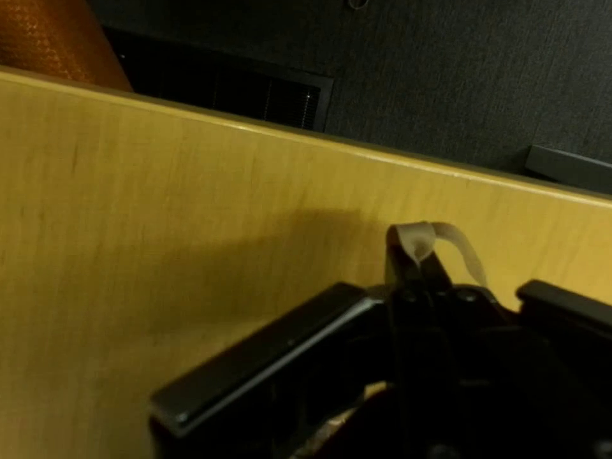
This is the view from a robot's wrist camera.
- tan table pixel: (85,192)
- the spot at (176,308) camera range: 222 millimeters
- the spot at (152,325) camera depth: 224 millimeters
